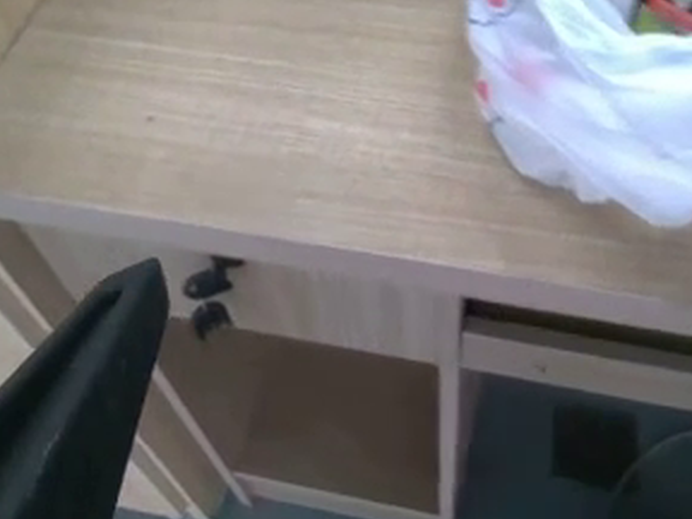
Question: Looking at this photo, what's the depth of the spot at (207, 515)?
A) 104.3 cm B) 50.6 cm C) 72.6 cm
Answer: A

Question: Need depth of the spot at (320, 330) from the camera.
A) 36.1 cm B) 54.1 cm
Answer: B

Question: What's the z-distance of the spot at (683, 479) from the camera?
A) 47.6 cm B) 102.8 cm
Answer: B

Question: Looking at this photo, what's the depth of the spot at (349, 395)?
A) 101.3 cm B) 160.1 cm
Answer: A

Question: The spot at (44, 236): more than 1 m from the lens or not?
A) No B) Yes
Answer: A

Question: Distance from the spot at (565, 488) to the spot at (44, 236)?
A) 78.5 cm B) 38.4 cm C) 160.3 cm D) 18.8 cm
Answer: A

